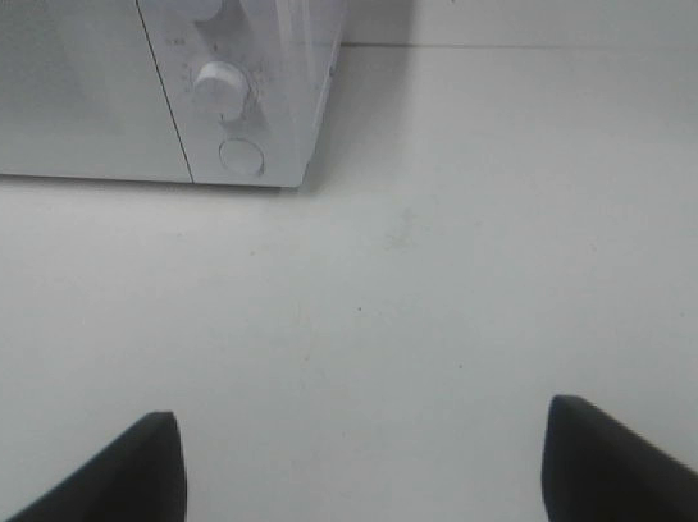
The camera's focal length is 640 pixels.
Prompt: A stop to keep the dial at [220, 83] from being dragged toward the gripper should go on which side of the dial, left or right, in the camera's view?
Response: right

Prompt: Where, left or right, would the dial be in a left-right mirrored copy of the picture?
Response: right

